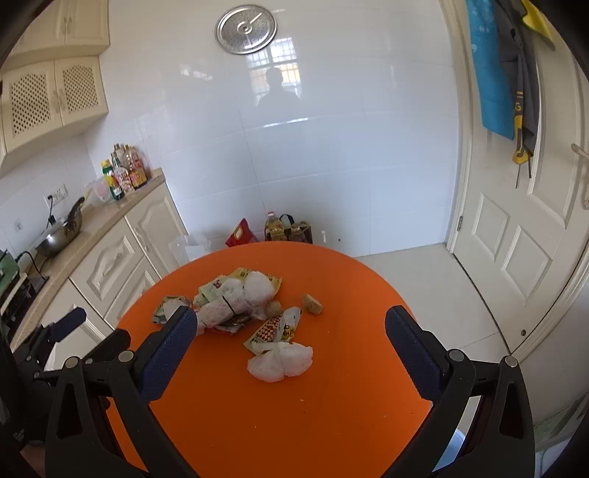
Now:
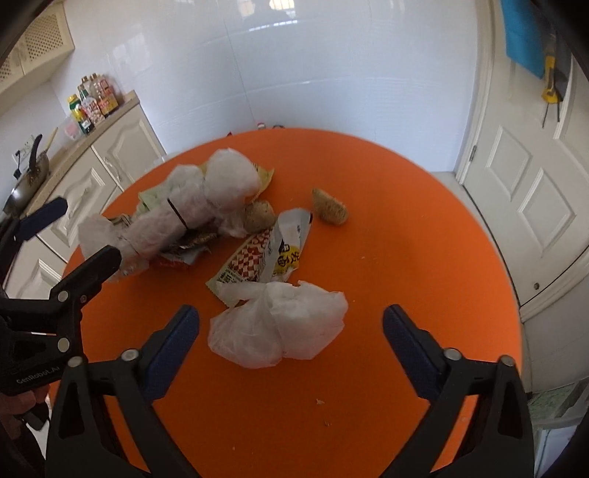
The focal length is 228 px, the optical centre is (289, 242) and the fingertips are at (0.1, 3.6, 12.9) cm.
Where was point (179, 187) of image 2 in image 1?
[229, 291]
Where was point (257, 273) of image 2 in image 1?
[272, 338]
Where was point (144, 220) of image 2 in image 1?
[209, 307]
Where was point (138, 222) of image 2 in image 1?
[205, 308]
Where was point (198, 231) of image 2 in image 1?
[239, 315]
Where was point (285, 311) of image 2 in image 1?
[285, 353]
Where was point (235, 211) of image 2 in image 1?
[261, 306]
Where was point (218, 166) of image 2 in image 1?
[252, 282]
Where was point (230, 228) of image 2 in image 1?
[257, 314]
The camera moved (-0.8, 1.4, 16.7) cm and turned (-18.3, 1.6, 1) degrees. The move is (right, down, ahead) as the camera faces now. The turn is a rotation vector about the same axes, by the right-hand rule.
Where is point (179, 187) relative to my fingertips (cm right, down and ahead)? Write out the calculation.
In image 1: (229, 291)
Lens distortion: too large to triangulate
Depth by eye ≈ 16.8 cm
Right of the camera ≈ -9.0 cm
Down from the camera ≈ -4.5 cm
From the fingertips = (right, down, depth) - fingertips = (-9.0, -4.5, 16.8) - (0.1, 3.6, 12.9) = (-9.1, -8.1, 3.9) cm
Between the fingers? no
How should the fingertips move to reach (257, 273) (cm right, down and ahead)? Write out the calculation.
In image 1: (272, 338)
Lens distortion: too large to triangulate
Depth by eye ≈ 16.2 cm
Right of the camera = (x - centre x) * depth / focal length = (257 - 289) * 16.2 / 228 = -2.3 cm
Down from the camera = (y - centre y) * depth / focal length = (273 - 242) * 16.2 / 228 = 2.2 cm
From the fingertips = (right, down, depth) - fingertips = (-2.3, 2.2, 16.2) - (0.1, 3.6, 12.9) = (-2.4, -1.4, 3.3) cm
Between the fingers? no
